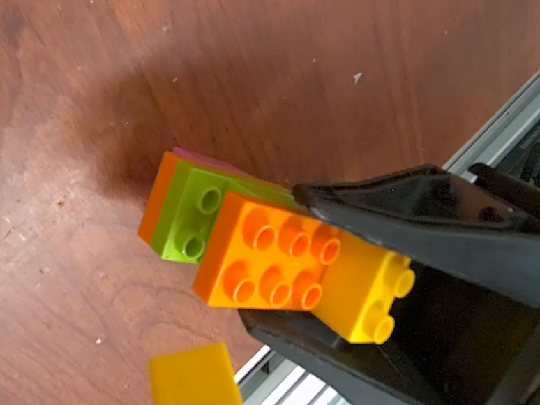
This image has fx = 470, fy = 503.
The span of the orange block at pixel (269, 254) from edge to edge is 0.030 meters.
The orange block at pixel (269, 254) appears at a camera distance of 0.142 meters.
